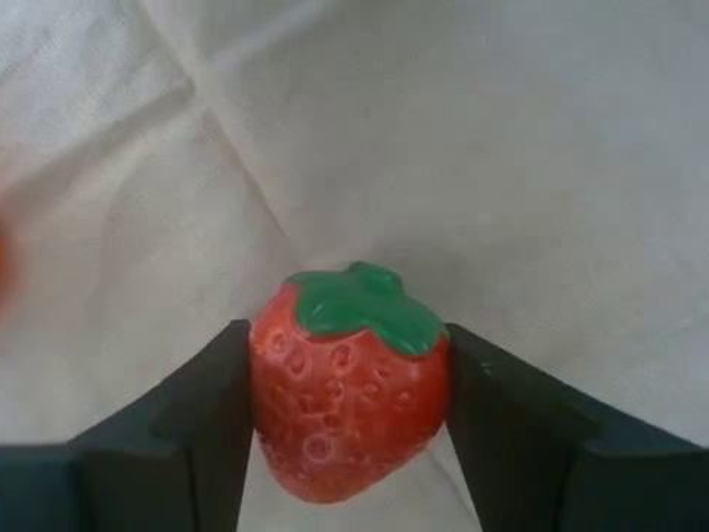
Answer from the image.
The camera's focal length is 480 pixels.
> depth of the red strawberry @ [349, 376]
Answer in inches. A rough figure will do. Spell it out.
Three inches.
> How far off is the spot at pixel [381, 45] from whoever took this picture in inches? A rough figure will do. Spell it out.
Five inches.
> Is the spot at pixel [331, 417] at less than 6.8 inches from the camera? True or false?
True.
> how far away is the spot at pixel [331, 417] from the spot at pixel [381, 45]
Answer in inches. A rough figure will do. Spell it out.
Three inches.
> Find the depth of the spot at pixel [275, 116]. Answer in inches. A rough figure will do. Spell it out.
Five inches.
> Please report the distance between the lens and the spot at pixel [33, 188]. Answer in inches. A rough figure will do. Spell it out.
Five inches.
> How far from the spot at pixel [201, 80] is the red strawberry @ [349, 376] in inches? A rough figure will do. Spell it out.
Three inches.
